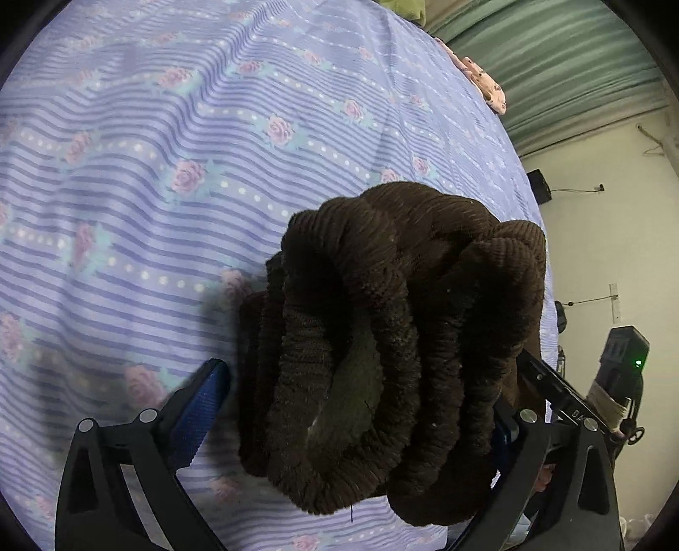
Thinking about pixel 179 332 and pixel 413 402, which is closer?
pixel 413 402

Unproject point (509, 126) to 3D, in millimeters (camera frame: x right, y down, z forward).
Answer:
(1475, -1367, 1534)

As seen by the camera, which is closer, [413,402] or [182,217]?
[413,402]

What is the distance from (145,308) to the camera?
8.4 cm

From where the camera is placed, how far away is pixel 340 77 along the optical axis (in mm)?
167

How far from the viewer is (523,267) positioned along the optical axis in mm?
50

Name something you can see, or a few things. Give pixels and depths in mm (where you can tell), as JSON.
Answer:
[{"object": "green light", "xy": [638, 363]}, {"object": "dark brown corduroy pants", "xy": [382, 339]}, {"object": "blue striped bedsheet", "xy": [148, 190], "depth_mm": 88}]

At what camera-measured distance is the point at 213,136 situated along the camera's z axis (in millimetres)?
108

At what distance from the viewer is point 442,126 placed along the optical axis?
0.259 meters

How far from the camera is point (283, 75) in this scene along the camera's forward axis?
0.137 meters

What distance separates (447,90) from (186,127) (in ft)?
1.469

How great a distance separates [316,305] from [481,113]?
0.762m

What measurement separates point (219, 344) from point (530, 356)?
0.218 m

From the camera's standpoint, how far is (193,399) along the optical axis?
0.239 feet

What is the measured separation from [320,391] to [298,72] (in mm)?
206

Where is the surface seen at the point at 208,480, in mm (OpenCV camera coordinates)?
(-57, 87, 82)

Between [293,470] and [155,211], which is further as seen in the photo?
[155,211]

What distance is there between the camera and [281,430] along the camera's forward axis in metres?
0.066
